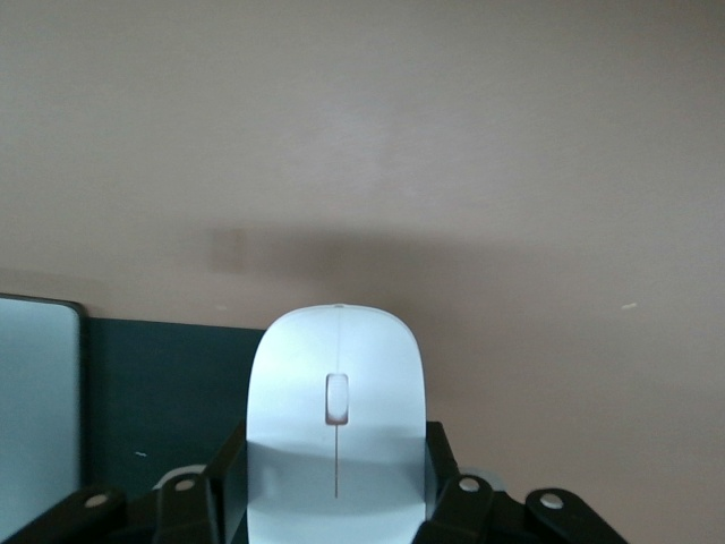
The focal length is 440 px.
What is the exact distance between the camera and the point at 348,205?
27.7cm

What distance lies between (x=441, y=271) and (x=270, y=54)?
0.555ft

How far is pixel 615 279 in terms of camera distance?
0.282 m

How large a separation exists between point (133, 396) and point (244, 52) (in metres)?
0.236

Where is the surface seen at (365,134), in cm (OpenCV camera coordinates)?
(0.0, -8.8, 27.0)

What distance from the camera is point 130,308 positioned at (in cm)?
29.1

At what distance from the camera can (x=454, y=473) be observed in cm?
11.9

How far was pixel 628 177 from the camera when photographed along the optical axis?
271 mm

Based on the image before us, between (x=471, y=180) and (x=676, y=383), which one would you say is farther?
(x=676, y=383)

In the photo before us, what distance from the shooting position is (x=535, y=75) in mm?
262

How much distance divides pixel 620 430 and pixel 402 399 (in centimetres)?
24.1

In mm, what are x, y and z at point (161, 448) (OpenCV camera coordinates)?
(-144, 120, 306)

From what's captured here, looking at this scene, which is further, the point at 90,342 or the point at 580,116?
the point at 90,342

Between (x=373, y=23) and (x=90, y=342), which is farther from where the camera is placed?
(x=90, y=342)

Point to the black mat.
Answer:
(159,396)

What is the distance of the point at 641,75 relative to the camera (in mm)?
261

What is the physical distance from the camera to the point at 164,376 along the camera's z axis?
0.297 meters

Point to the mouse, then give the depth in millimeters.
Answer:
(338,419), 136 millimeters

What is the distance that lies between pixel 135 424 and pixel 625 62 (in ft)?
1.289
